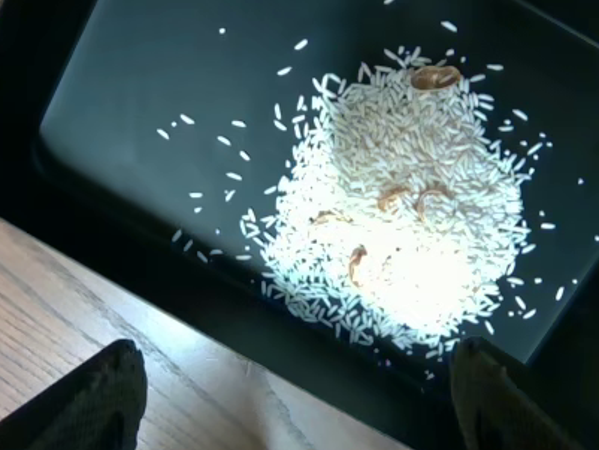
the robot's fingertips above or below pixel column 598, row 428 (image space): above
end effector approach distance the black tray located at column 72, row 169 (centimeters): 13.4
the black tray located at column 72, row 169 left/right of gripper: left
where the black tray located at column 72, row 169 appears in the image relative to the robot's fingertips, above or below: above
